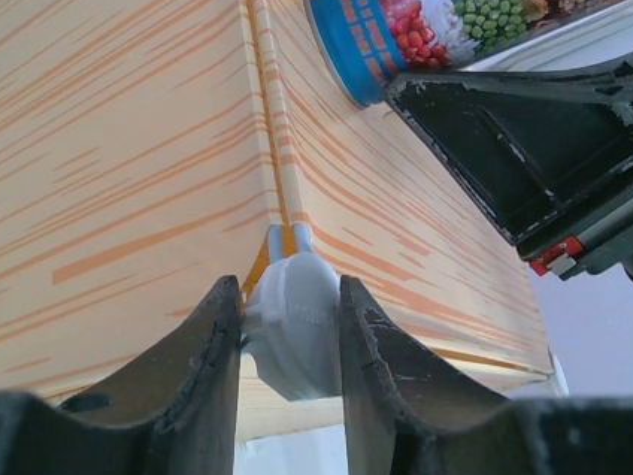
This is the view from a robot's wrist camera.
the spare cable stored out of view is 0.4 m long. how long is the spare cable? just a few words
0.4 m long
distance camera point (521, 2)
Estimated at 211 millimetres.
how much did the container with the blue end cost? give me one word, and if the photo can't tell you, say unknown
unknown
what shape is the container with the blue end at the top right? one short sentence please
it looks like a cylinder.
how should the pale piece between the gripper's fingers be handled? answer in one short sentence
keep a steady, gentle grip on both sides and avoid twisting it hard.
